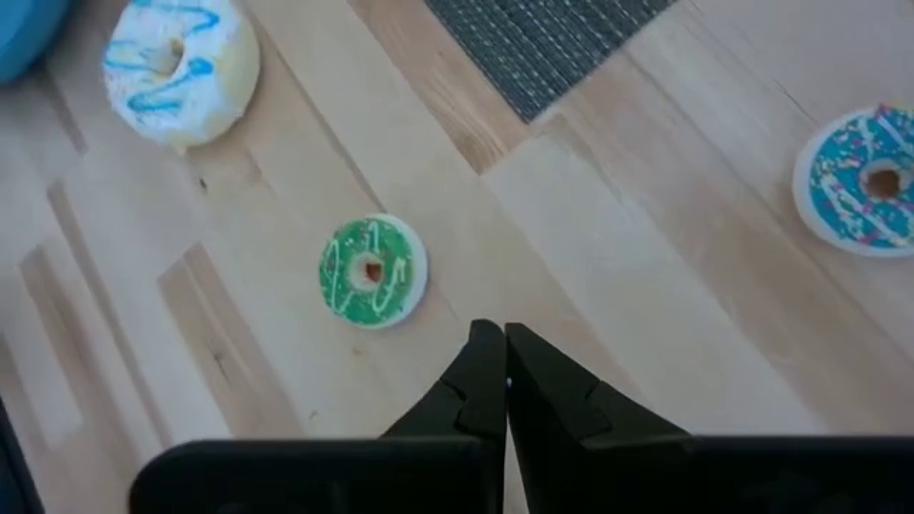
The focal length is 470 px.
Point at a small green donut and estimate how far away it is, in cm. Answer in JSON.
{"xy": [373, 261], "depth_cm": 19.5}
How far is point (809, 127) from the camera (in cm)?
16.6
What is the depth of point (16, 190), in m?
0.294
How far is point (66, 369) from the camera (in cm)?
27.0
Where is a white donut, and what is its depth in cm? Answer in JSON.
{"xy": [182, 54], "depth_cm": 23.4}
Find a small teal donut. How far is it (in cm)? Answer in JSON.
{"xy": [859, 216], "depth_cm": 14.4}
